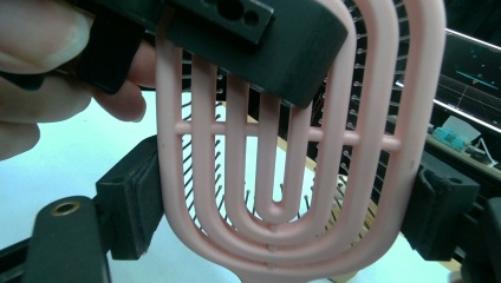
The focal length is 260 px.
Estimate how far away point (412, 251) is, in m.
0.383
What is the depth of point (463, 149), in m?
1.096
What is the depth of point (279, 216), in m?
0.072
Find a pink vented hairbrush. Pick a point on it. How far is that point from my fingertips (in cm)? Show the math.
Where the fingertips would meet: pixel (270, 156), depth ≈ 11.2 cm
Pink vented hairbrush: pixel (275, 245), depth ≈ 7.6 cm
Ahead = object depth - fingertip depth = 7.6 - 11.2 = -3.6 cm
Right of the fingertips ≈ -0.1 cm
Down from the fingertips ≈ 2.4 cm
Distance = sqrt(ahead^2 + right^2 + down^2) = sqrt((-3.6)^2 + (-0.1)^2 + 2.4^2) = 4.3 cm
